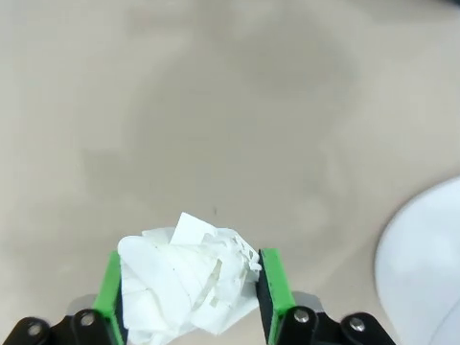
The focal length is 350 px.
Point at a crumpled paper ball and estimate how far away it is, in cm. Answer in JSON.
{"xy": [188, 286], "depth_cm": 12.9}
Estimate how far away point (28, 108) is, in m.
0.181
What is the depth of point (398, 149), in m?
0.205
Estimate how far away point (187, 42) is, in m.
0.173
